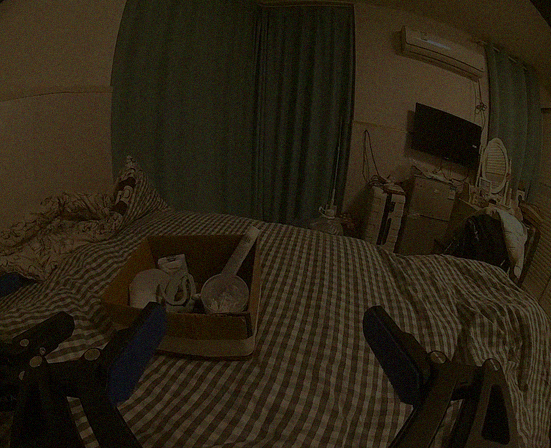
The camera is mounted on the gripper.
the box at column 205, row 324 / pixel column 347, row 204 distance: 2099 millimetres
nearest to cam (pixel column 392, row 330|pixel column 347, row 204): Pixel column 392, row 330
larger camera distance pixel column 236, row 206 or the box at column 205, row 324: Pixel column 236, row 206
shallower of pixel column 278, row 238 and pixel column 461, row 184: Pixel column 278, row 238
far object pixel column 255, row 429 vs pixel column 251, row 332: Pixel column 251, row 332
